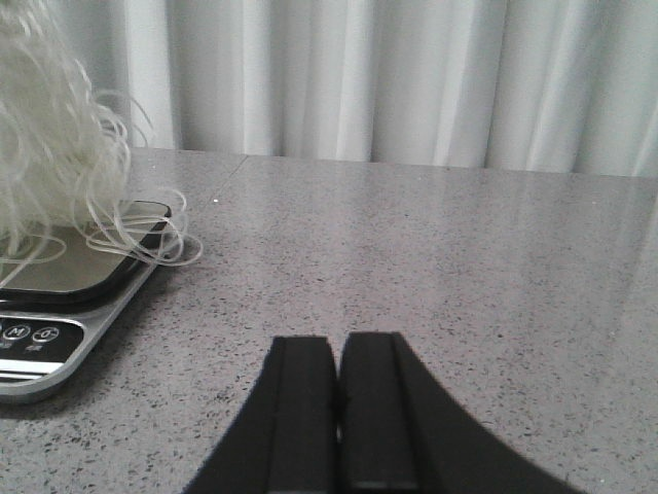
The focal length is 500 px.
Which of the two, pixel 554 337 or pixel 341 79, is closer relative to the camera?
pixel 554 337

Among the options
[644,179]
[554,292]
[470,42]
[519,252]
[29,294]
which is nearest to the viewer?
[29,294]

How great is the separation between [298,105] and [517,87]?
0.295 meters

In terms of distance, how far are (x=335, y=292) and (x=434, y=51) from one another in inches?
17.34

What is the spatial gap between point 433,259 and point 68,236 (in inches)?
10.62

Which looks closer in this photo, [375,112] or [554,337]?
[554,337]

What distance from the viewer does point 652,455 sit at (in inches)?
9.08

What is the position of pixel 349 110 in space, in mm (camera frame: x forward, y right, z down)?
(692, 32, -170)

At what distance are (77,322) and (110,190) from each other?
12.2 centimetres

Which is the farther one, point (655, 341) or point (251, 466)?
point (655, 341)

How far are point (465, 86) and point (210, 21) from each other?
34.6 centimetres

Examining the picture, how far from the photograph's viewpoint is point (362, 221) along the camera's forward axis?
492 millimetres

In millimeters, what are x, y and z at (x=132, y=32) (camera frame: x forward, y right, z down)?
(669, -254, -265)

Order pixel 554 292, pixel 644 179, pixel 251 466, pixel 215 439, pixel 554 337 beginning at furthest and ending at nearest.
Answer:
pixel 644 179 > pixel 554 292 > pixel 554 337 > pixel 215 439 > pixel 251 466

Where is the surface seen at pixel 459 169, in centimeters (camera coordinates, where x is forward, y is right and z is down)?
(69.9, 18.4, -9.0)

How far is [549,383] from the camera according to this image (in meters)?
0.275

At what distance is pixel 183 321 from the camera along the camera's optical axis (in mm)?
312

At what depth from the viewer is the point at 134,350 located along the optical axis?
28.2 centimetres

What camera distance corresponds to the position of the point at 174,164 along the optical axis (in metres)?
0.654

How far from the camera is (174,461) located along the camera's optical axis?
21.3 centimetres

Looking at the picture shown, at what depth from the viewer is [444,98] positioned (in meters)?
0.683

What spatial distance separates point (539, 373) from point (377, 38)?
1.652ft

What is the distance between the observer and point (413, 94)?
0.691 metres
